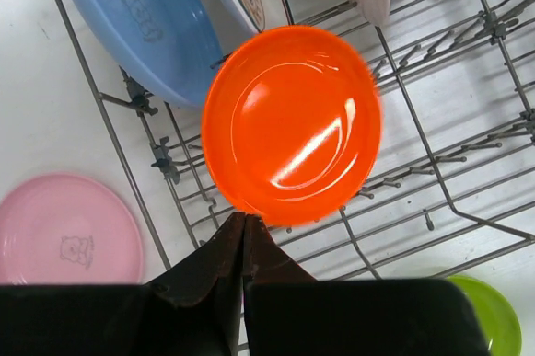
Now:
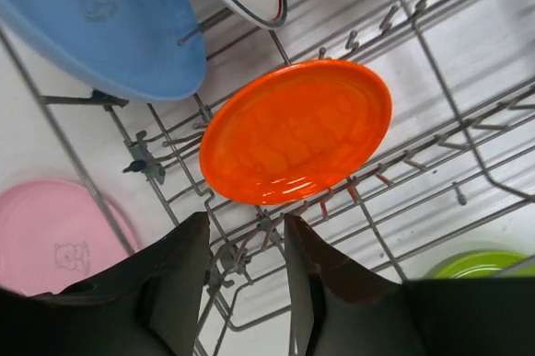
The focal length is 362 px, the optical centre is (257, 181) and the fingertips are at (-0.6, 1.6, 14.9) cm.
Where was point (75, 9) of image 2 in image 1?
[136, 30]
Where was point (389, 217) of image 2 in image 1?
[368, 235]
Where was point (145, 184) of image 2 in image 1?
[162, 183]
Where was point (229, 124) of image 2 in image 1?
[238, 135]
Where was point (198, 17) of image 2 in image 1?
[223, 51]
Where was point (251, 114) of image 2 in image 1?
[258, 129]
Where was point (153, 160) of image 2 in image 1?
[172, 162]
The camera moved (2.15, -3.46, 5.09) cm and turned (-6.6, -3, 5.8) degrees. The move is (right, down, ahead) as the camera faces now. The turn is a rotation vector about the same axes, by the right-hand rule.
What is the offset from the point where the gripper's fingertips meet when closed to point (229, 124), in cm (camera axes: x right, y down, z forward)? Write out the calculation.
Match in image 1: (238, 135)
Lens distortion: small
With the camera's turn undone = (238, 135) rotated by (6.6, 3, -5.8) degrees = (250, 93)
Parallax in y = 93 - 124 = -31 px
Pixels from centre = 93 - 181 = -88 px
Depth = (focal length · move down - pixels from centre · move ahead) / parallax = (362 · (-3.46) - (-88) · 5.09) / (-31) = (-1252.52 - (-447.92)) / (-31) = -804.6 / (-31) = 26.0 cm
Right of the camera = (x - centre x) · depth / focal length = (229 - 257) · 26.0 / 362 = -2.0 cm
Down from the camera = (y - centre y) · depth / focal length = (124 - 181) · 26.0 / 362 = -4.1 cm
From the fingertips = (right, down, depth) - fingertips = (-2.0, -4.1, 26.0) - (-0.6, 1.6, 14.9) = (-1.4, -5.7, 11.1) cm
Between the fingers? no
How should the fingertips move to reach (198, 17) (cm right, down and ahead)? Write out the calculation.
Match in image 1: (223, 51)
Lens distortion: small
With the camera's turn undone = (223, 51) rotated by (6.6, 3, -5.8) degrees = (225, 6)
Parallax in x = 225 - 198 = 27 px
Pixels from centre = 225 - 257 = -32 px
Depth = (focal length · move right - pixels from centre · move ahead) / parallax = (362 · 2.15 - (-32) · 5.09) / 27 = (778.3 - (-162.88)) / 27 = 941.18 / 27 = 34.9 cm
Right of the camera ≈ -5.8 cm
Down from the camera ≈ -16.0 cm
From the fingertips = (right, down, depth) - fingertips = (-5.8, -16.0, 34.9) - (-0.6, 1.6, 14.9) = (-5.2, -17.6, 20.0) cm
Between the fingers? no
